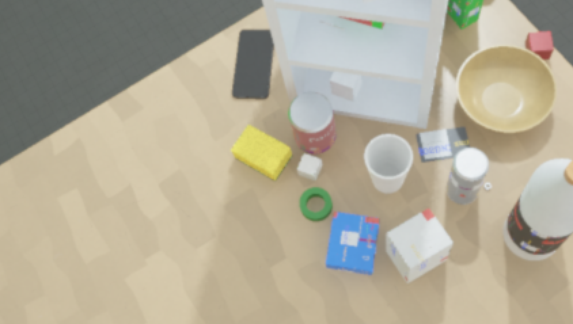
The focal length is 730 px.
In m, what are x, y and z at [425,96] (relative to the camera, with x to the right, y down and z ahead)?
(0.220, -0.103, 1.157)

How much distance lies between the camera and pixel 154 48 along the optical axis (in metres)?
2.34

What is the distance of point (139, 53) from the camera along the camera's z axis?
7.669ft

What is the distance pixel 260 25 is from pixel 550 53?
0.53 metres

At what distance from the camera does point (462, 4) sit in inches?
49.88

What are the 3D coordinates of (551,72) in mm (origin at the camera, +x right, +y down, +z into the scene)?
(445, -151, 1228)

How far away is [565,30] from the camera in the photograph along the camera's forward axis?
2192 mm

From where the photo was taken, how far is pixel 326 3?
0.97 m

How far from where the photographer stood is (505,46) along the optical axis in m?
1.25

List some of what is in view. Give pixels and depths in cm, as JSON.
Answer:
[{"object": "can", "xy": [312, 122], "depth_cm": 118.6}]

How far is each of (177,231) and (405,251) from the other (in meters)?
0.40

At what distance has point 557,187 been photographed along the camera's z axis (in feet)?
3.08

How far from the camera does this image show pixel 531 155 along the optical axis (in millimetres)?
1240

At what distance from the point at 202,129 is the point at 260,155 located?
0.14 meters
